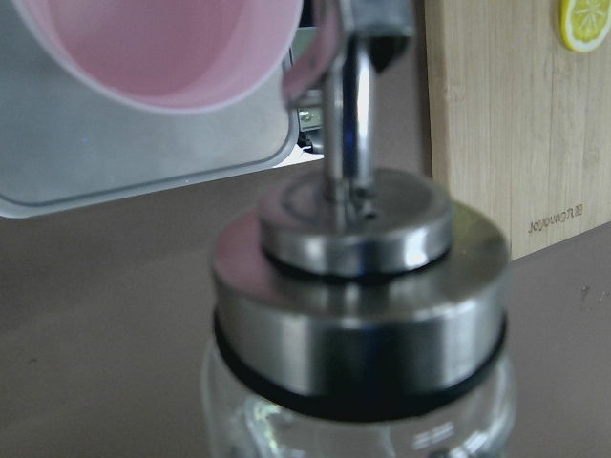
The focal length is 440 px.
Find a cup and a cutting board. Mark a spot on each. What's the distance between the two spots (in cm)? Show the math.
Cup: pixel (166, 56), depth: about 18.4 cm
Cutting board: pixel (520, 104), depth: about 33.1 cm
Offset across the image: about 22.0 cm
Depth offset = 33.1 - 18.4 = 14.7 cm
Straight-line distance = sqrt(offset across the image^2 + depth offset^2) = sqrt(22.0^2 + 14.7^2) = 26.5 cm
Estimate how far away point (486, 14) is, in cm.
29.8
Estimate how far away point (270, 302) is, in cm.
14.7
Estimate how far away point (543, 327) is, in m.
0.436
